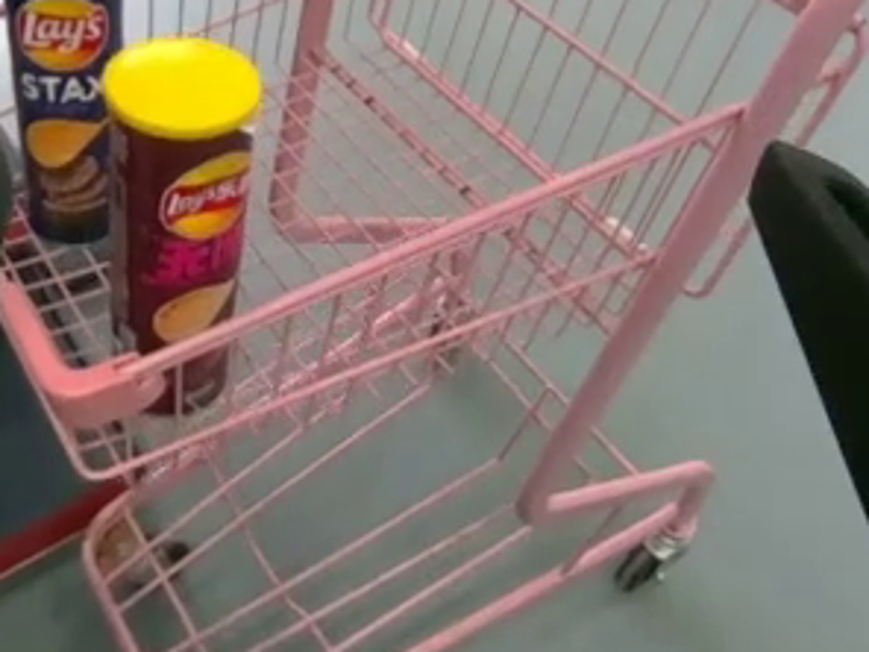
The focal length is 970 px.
Which way should the yellow lid slide to reach the farther side edge of the photo, right or left? Answer: Right
If a lamp at the camera lit two equally pale objects, which would get less light, the pink cart or the yellow lid? Answer: The pink cart
If the picture were mirrored vertically, on which side of the yellow lid would the pink cart show up, left or right? Answer: Right
